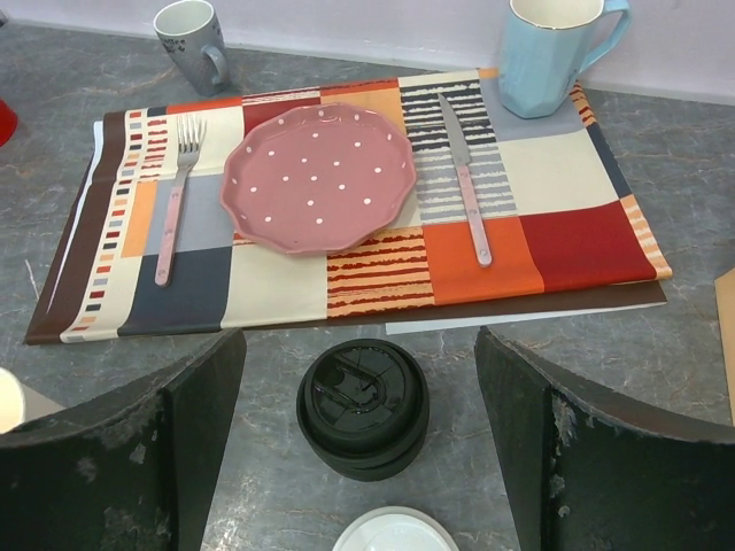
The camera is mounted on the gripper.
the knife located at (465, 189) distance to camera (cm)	43.8
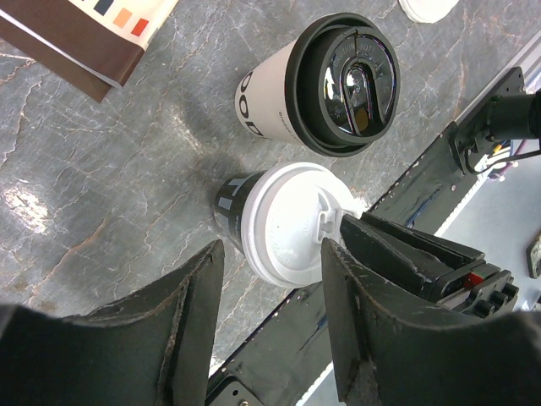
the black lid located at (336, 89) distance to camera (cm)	19.7
